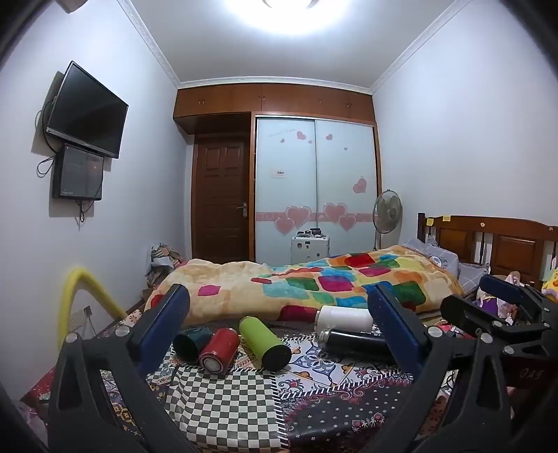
larger camera distance the dark teal cup located at (190, 343) or the white cup located at (344, 319) ... white cup
the red cup located at (219, 350) depth (centimeters) ... 35.1
farther-by the colourful blanket located at (314, 282) vs the patterned cloth located at (223, 400) (centimeters) ... 69.5
the yellow foam tube located at (101, 290) observed depth (centimeters) ... 100.3
less depth (the black cup located at (355, 342) vs point (384, 160)) ... black cup located at (355, 342)
estimated 3D distance, the patterned cloth located at (223, 400) to the colourful blanket located at (314, 282) (centimeters) ... 74.1
point (299, 359) depth (from camera) (centimeters) ... 40.0
range to the green cup located at (264, 343) (centimeters) ... 38.0
